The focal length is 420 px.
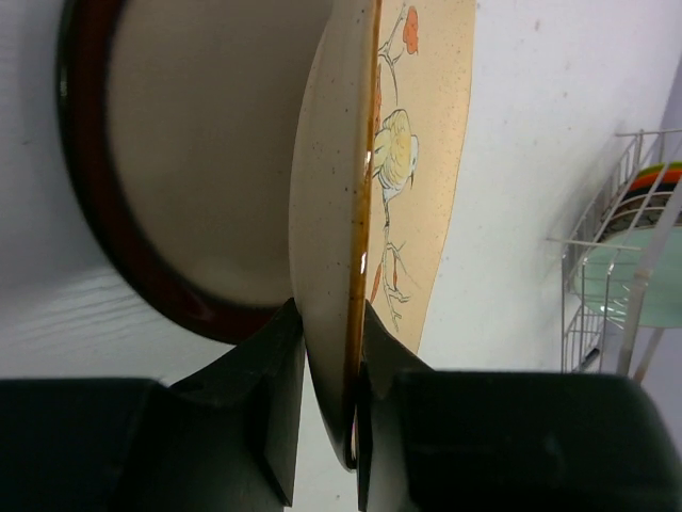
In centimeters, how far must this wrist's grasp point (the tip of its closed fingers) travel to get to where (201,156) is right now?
7.4

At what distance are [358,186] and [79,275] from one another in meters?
0.121

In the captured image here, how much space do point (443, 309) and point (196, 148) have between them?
0.861 feet

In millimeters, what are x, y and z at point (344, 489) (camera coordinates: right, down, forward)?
(1, 183, 332)

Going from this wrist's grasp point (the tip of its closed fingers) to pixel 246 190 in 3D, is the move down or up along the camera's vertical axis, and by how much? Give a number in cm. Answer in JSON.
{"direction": "up", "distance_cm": 4.5}

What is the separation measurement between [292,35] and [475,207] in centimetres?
23.3

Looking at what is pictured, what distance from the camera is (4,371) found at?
14.6 centimetres

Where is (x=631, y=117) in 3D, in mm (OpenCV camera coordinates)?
(411, -205, 588)

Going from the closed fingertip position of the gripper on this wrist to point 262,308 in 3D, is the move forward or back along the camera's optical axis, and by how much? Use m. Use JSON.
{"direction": "forward", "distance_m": 0.040}

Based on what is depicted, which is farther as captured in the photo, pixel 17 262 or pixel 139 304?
pixel 139 304

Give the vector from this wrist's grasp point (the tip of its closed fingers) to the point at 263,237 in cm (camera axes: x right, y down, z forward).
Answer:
(-2.8, -2.7, 2.8)

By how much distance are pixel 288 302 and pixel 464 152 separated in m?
0.224

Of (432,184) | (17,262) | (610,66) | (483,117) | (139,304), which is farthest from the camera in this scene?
(610,66)

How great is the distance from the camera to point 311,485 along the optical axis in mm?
298

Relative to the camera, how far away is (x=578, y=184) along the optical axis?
1.671 ft

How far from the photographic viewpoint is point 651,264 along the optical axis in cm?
39.6

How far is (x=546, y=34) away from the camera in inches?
13.64

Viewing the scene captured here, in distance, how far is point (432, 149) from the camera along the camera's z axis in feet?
0.695

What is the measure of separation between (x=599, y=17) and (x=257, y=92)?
1.395 ft

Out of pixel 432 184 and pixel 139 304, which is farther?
pixel 432 184

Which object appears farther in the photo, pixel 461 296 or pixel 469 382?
pixel 461 296

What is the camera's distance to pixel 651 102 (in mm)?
639

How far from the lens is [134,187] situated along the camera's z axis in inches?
5.94

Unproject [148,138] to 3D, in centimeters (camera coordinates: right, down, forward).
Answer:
(-7.0, -4.4, 14.9)

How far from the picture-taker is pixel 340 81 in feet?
0.307

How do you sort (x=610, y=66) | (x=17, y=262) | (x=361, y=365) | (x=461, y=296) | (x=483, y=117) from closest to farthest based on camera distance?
(x=361, y=365), (x=17, y=262), (x=483, y=117), (x=461, y=296), (x=610, y=66)

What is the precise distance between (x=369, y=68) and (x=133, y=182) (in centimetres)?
10.3
